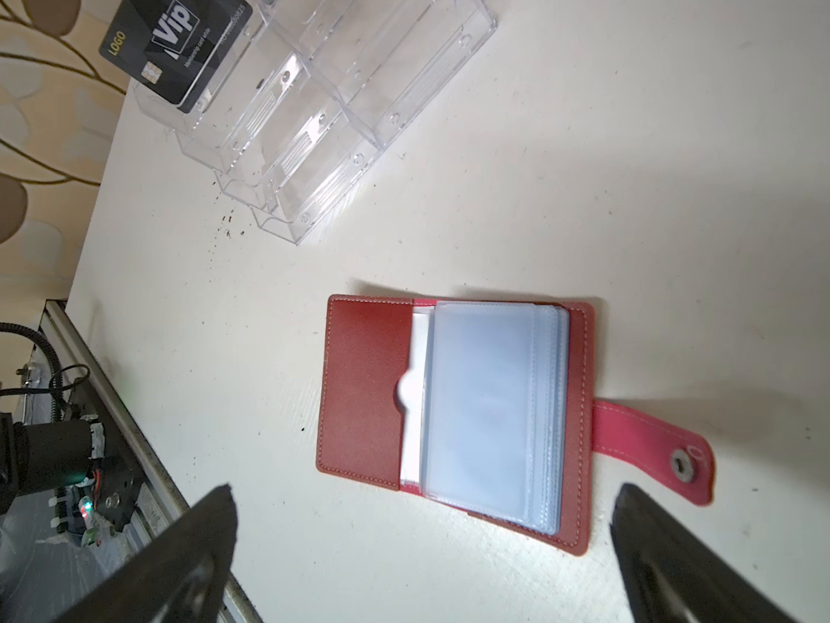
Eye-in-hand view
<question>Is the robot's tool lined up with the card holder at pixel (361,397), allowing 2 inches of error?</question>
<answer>no</answer>
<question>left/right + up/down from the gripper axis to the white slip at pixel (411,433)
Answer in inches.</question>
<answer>The sideways and vertical offset from the gripper's axis to the white slip at pixel (411,433) is 0.2 inches to the left and 2.6 inches down.</answer>
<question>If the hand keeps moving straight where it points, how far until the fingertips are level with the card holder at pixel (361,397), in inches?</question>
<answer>About 4.4 inches along the axis.</answer>
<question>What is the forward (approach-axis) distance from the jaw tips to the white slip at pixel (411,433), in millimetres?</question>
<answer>I'd say 90 millimetres.</answer>
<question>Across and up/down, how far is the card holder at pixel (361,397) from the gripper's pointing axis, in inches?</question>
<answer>The gripper should go 1.4 inches to the left and 2.4 inches down.</answer>
